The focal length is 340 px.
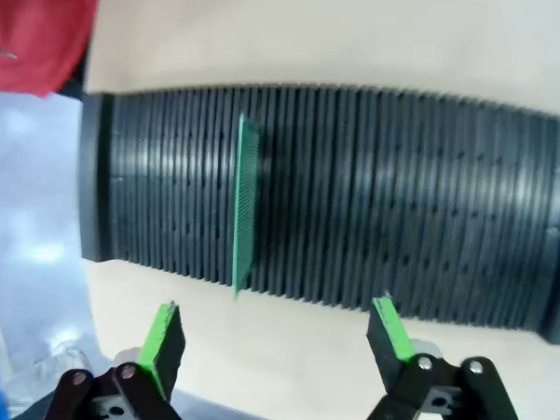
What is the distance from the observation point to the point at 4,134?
172.6 centimetres

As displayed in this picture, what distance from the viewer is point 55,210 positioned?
159.0cm

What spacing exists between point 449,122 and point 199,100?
20.4 centimetres

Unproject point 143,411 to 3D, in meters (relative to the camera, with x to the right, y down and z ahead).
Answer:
(-0.037, 0.055, 0.076)

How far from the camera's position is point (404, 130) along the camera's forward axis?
23.0 centimetres

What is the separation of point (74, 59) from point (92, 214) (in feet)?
1.047

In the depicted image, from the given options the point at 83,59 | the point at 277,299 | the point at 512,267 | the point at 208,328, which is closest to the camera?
the point at 512,267

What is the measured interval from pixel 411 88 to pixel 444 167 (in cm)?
7.0

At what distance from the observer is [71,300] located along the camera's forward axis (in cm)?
164.2

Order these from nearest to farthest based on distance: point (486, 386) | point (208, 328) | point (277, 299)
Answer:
point (486, 386) < point (277, 299) < point (208, 328)

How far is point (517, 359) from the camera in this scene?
233 mm

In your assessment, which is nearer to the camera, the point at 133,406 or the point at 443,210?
the point at 133,406

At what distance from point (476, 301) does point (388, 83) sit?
18.6cm

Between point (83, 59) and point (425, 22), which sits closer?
point (425, 22)

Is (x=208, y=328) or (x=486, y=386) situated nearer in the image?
(x=486, y=386)

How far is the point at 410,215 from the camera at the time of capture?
236mm

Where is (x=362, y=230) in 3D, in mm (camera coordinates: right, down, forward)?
(62, 15, 247)

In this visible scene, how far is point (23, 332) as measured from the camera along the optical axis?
192.4 centimetres

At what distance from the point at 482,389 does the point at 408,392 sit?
0.91 inches

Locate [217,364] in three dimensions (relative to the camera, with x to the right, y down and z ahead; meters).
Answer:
(-0.065, 0.160, 0.321)

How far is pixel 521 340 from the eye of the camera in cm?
23.3

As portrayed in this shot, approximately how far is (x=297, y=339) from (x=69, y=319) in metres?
1.967

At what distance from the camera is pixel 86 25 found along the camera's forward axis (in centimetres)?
41.4
